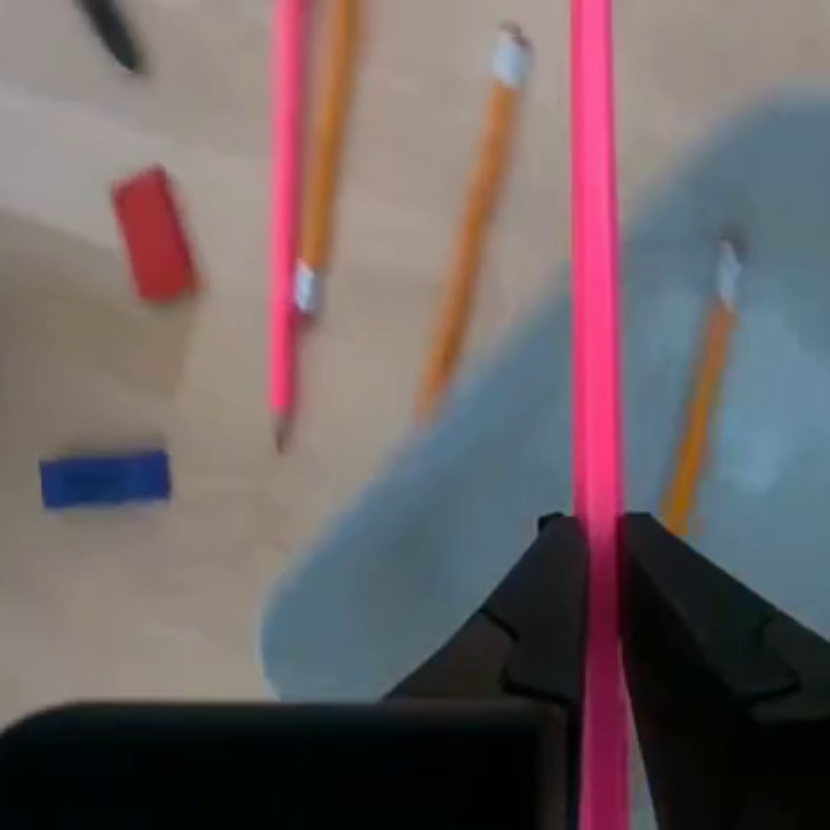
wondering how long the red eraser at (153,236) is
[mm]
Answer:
About 51 mm, I think.
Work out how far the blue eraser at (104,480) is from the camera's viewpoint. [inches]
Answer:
The camera is 10.8 in from the blue eraser at (104,480).
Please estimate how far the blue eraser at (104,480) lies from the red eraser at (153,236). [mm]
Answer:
roughly 92 mm
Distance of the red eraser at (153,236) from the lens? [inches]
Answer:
It's 10.7 in away.
